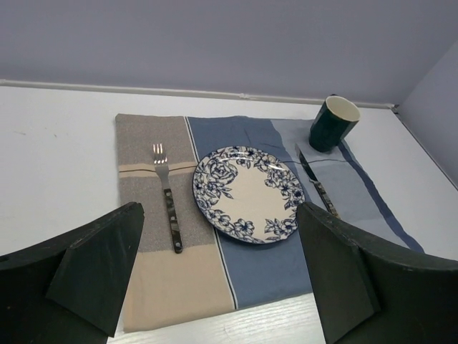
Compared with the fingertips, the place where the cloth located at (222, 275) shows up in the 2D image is lower.
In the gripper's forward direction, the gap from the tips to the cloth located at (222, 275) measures 0.07 metres.
